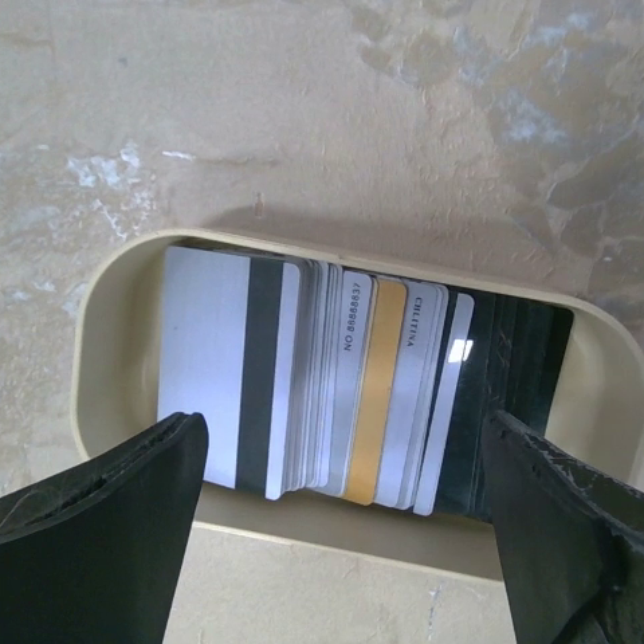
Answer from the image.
- For the next grasp on the tan tray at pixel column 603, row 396, shift left or shift right?
= right
- how far to the card at pixel column 389, row 305 from the fingertips
Report lengths in centimeters. Roughly is fine.
= 7
- How much approach distance remains between the fingertips and the tan tray, in centimeters? Roughly is fine.
= 5
